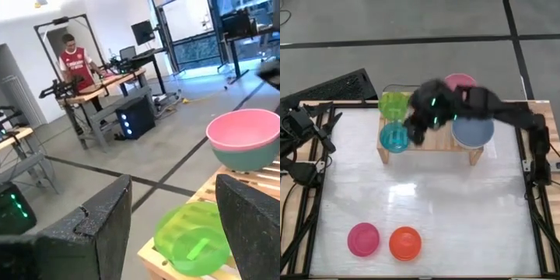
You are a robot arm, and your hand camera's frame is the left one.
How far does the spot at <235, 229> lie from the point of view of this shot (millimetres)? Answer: The spot at <235, 229> sits about 84 millimetres away.
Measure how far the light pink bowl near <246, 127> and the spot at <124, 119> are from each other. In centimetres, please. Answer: Just about 331.0 centimetres.
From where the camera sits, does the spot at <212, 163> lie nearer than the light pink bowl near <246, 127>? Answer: No
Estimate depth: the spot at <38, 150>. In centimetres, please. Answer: Depth: 317.5 centimetres.
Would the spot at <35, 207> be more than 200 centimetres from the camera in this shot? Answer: Yes
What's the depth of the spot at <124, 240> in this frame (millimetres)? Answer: Maybe 89 millimetres.
